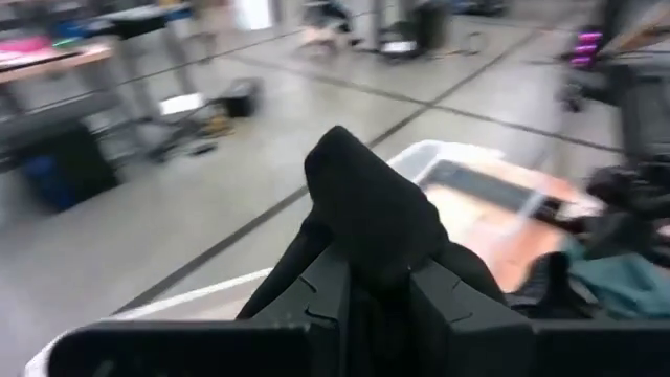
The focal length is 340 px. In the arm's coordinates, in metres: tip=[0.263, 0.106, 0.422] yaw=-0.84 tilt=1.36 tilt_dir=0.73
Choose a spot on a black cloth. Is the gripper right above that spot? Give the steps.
Black cloth: pixel (373, 226)
Where the gripper would land: (369, 251)
Gap right in the image ≈ 0.000 m
Gap up in the image ≈ -0.008 m (measured parallel to the ground, though from here the point appears above the landing spot)
Image right, in the arm's axes = (cos(yaw), sin(yaw)) = (cos(-0.84), sin(-0.84)) = (0.667, -0.745)
Image up, in the arm's axes = (-sin(yaw), cos(yaw)) = (0.745, 0.667)
Move = gap right × image right + gap up × image up = 0.000 × (0.667, -0.745) + (-0.008) × (0.745, 0.667) = (-0.006, -0.005) m
Target = tip + move = (0.263, 0.106) + (-0.006, -0.005) = (0.257, 0.101) m
Distance to move = √((-0.006)² + (-0.005)²) = 0.008 m
Lined up (within 0.02 m)? 0.008 < 0.02, so yes
